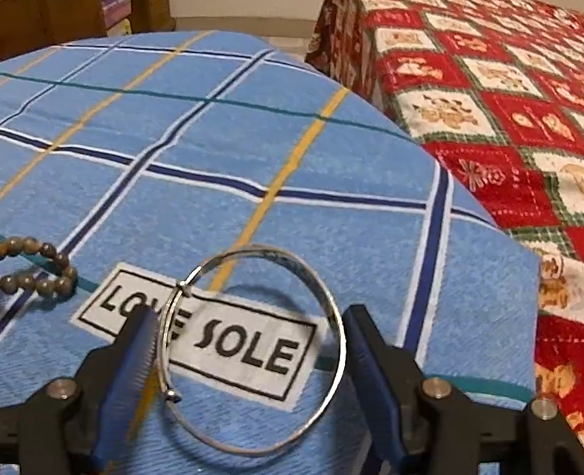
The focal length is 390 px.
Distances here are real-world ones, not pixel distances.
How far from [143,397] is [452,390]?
0.332ft

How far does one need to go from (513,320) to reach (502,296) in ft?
0.034

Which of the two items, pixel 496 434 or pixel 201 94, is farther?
pixel 201 94

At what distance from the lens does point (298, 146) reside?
0.216m

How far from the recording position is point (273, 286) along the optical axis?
152 mm

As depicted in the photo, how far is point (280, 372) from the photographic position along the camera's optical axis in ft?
0.417

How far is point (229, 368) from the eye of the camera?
13.0 centimetres

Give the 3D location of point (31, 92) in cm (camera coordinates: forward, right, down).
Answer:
(27.2, -22.8, -12.7)

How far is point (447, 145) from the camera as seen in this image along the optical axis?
26.7 cm

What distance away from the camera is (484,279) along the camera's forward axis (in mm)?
135

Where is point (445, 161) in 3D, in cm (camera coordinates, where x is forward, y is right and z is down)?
(25.3, 10.7, -5.1)

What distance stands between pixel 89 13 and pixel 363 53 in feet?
3.398

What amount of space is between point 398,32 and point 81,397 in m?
0.521

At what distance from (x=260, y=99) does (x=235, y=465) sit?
0.221 metres

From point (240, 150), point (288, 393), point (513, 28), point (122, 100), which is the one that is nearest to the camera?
point (288, 393)

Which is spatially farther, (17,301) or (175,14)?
(175,14)

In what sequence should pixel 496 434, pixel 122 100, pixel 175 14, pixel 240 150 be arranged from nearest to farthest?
1. pixel 496 434
2. pixel 240 150
3. pixel 122 100
4. pixel 175 14

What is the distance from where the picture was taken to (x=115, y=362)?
8.4 centimetres

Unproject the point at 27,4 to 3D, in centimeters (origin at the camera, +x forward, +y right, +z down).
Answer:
(80.2, -76.9, -69.1)

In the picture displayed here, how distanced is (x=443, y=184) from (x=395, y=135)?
0.055 metres

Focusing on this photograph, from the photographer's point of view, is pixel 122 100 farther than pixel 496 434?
Yes

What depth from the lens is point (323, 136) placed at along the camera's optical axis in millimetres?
223

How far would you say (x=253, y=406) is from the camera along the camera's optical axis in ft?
0.393
